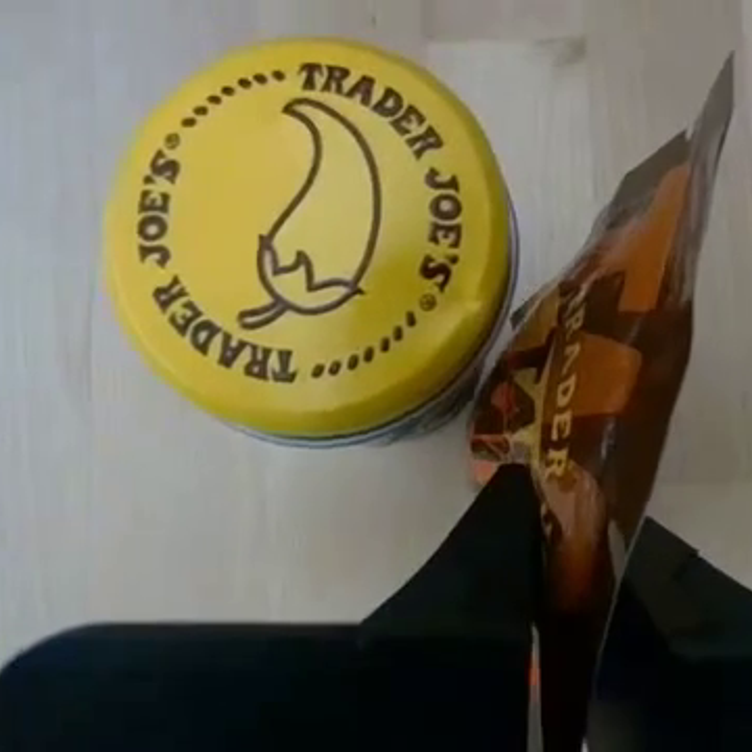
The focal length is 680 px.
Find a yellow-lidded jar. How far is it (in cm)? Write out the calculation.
Pixel: (308, 235)
Edge pixels: (105, 240), (510, 240)
Size in pixels = 510 - 105 = 405 px
Real size: about 4.7 cm
Depth = focal length * real size / size in pixels = 680 * 4.7 / 405 = 7.9 cm
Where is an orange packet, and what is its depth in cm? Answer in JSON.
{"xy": [600, 397], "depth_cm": 7.7}
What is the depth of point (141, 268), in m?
0.08
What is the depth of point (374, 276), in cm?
7.5
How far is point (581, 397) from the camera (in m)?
0.08
